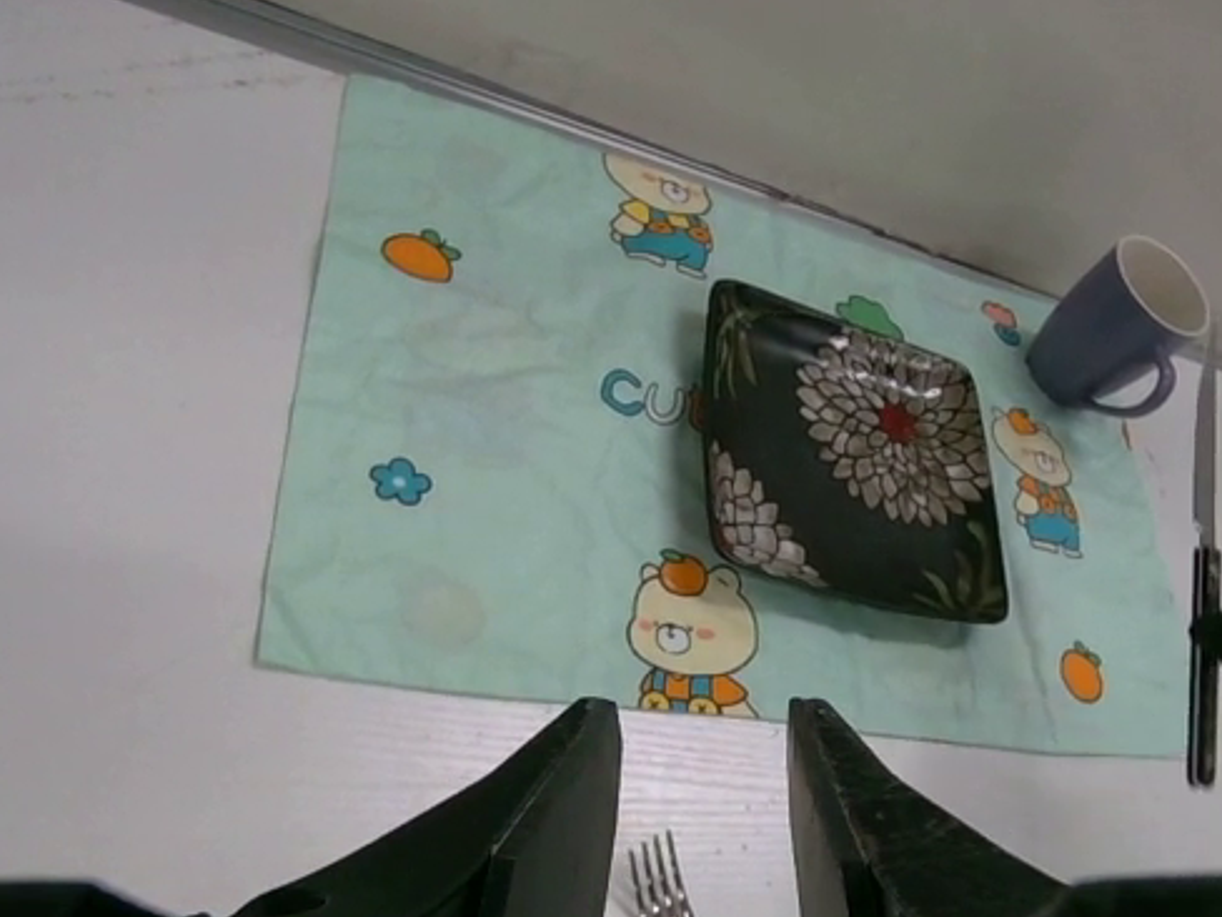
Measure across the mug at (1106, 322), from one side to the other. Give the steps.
True size ≈ 8.8 cm
Edge pixels: (1067, 292), (1173, 372)
Size in the image = √((1173 - 1067)² + (372 - 292)²) = 133 px
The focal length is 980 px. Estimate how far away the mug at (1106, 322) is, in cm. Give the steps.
Distance = focal length · true size / size in the image = 980 · 8.8 / 133 = 64.8 cm
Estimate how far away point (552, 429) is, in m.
0.495
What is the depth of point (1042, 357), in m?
0.691
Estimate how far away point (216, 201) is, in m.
0.464
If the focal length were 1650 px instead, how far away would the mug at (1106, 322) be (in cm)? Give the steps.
Distance = focal length · true size / size in the image = 1650 · 8.8 / 133 = 109.2 cm
